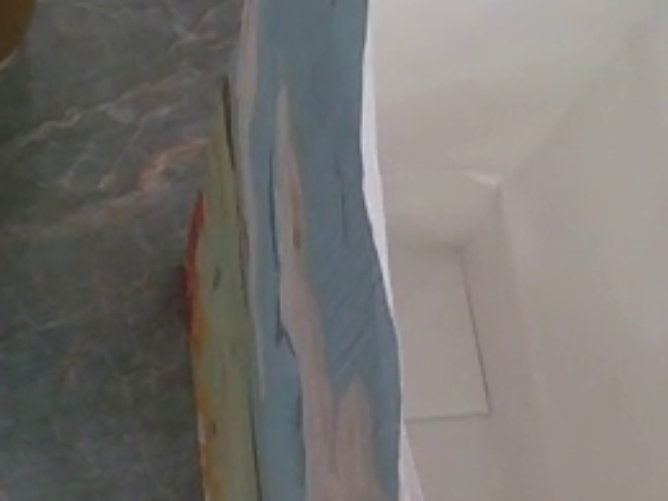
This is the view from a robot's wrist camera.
The range from the camera to the spot at pixel [617, 24] is 29.5 cm.
The spot at pixel [479, 34] has a depth from the camera of 28.8 cm.
The spot at pixel [3, 386] is at a depth of 34.2 cm.
Measured from the camera, the closer of the spot at pixel [193, 147] and the spot at pixel [62, 396] is the spot at pixel [62, 396].
